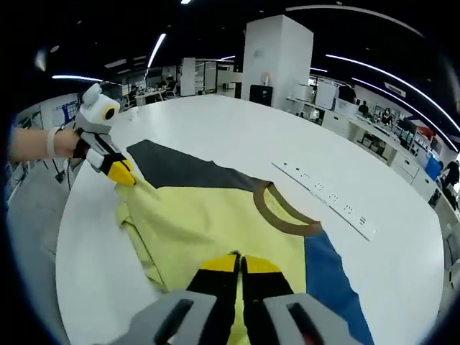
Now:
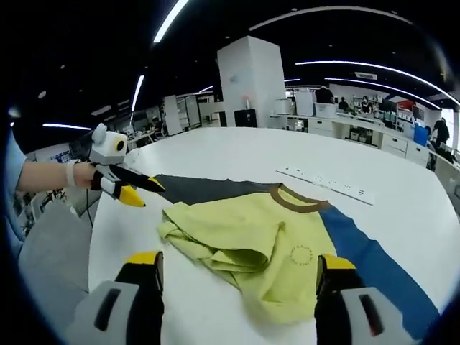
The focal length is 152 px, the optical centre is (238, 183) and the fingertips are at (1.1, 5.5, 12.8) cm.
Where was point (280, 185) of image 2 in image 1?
[270, 184]
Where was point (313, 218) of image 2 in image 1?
[295, 244]
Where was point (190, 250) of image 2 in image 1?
[139, 248]
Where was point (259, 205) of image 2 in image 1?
[234, 207]
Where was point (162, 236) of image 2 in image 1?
[119, 222]
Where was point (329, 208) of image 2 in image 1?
[319, 233]
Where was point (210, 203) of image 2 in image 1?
[180, 189]
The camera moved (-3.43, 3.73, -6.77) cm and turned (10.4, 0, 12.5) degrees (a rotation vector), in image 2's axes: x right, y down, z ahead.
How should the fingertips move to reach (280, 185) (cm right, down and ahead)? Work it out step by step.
Same point in image 1: (270, 184)
Lens distortion: small
Without the rotation = (270, 184) rotated by (-10.4, 0, -12.5) degrees = (273, 205)
Disparity in y = 205 - 185 = 20 px
Pixels from centre = 205 - 183 = 22 px
Depth = (focal length * move down - pixels from centre * move ahead) / disparity = (152 * 3.73 - 22 * (-6.77)) / 20 = (566.96 - (-148.94)) / 20 = 715.9 / 20 = 35.8 cm
Right of the camera: about 10.3 cm
Down from the camera: about 0.4 cm
From the fingertips = (right, down, depth) - fingertips = (10.3, 0.4, 35.8) - (1.1, 5.5, 12.8) = (9.2, -5.1, 23.0) cm
Between the fingers? no
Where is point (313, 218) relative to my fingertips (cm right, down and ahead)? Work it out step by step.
Same point in image 1: (295, 244)
Lens distortion: significant, but it mostly cancels in the depth
Without the rotation = (295, 244) rotated by (-10.4, 0, -12.5) degrees = (316, 263)
Disparity in y = 263 - 218 = 45 px
Pixels from centre = 263 - 183 = 80 px
Depth = (focal length * move down - pixels from centre * move ahead) / disparity = (152 * 3.73 - 80 * (-6.77)) / 45 = (566.96 - (-541.6)) / 45 = 1108.56 / 45 = 24.6 cm
Right of the camera: about 13.6 cm
Down from the camera: about 6.4 cm
From the fingertips = (right, down, depth) - fingertips = (13.6, 6.4, 24.6) - (1.1, 5.5, 12.8) = (12.5, 0.9, 11.8) cm
Between the fingers? no
